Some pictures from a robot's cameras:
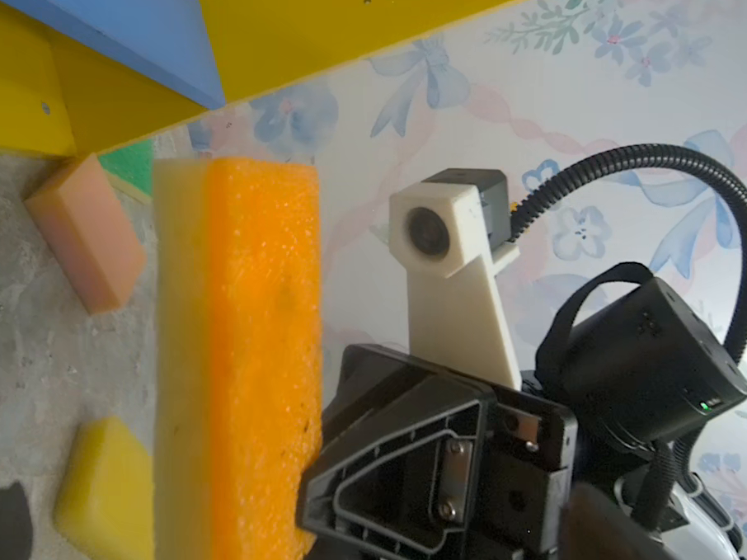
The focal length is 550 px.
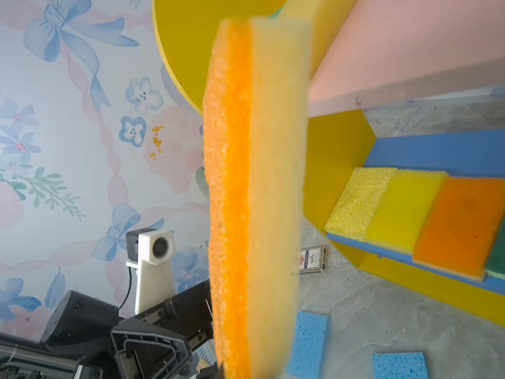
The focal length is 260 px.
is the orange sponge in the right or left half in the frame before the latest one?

left

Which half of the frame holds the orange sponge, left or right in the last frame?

right

